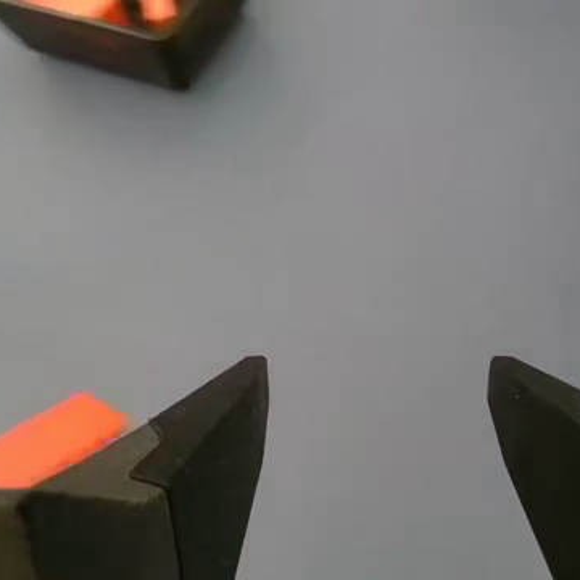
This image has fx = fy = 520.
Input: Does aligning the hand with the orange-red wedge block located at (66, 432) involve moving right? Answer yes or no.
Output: no
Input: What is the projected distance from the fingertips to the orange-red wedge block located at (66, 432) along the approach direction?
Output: ~0.093 m
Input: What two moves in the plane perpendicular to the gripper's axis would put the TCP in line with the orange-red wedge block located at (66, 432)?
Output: left 0.125 m; down 0.077 m
